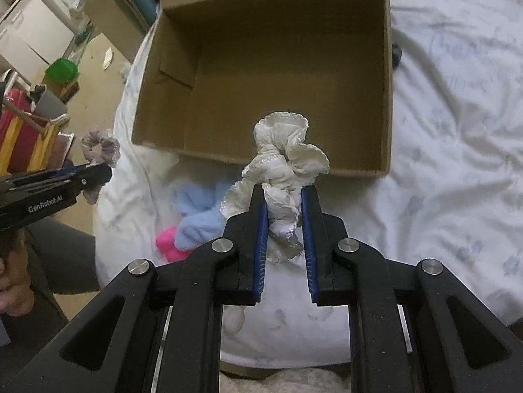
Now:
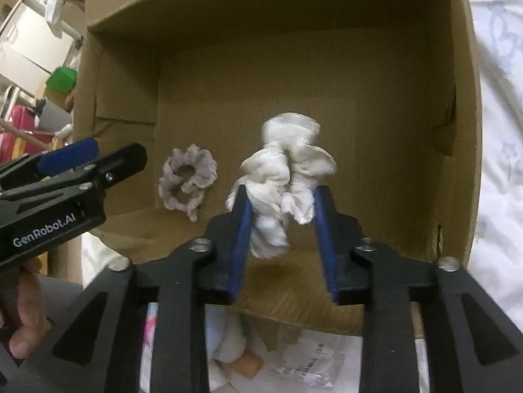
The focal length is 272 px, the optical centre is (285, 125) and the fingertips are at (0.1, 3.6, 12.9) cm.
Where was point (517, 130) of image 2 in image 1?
[444, 101]
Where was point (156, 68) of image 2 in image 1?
[198, 50]
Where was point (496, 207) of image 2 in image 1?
[428, 145]
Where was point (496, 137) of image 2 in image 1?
[429, 105]
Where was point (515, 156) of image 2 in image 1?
[442, 117]
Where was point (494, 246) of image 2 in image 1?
[429, 166]
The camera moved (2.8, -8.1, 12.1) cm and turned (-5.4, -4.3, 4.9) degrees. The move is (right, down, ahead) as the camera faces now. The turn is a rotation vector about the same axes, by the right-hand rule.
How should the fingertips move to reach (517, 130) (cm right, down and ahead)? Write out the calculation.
In image 1: (444, 101)
Lens distortion: too large to triangulate
Estimated depth ≈ 16.5 cm
Right of the camera ≈ 19.4 cm
Down from the camera ≈ 0.4 cm
Offset = (right, down, depth) - fingertips = (19.4, 0.4, 16.5) - (0.1, 3.6, 12.9) = (19.3, -3.2, 3.6) cm
Would closing now pinch that exact spot? no
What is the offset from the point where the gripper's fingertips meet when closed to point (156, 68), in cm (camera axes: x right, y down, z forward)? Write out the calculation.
In image 1: (198, 50)
Lens distortion: too large to triangulate
Estimated depth ≈ 27.5 cm
Right of the camera ≈ -14.5 cm
Down from the camera ≈ -6.4 cm
Offset = (right, down, depth) - fingertips = (-14.5, -6.4, 27.5) - (0.1, 3.6, 12.9) = (-14.6, -10.0, 14.6) cm
Would closing now pinch that exact spot? no
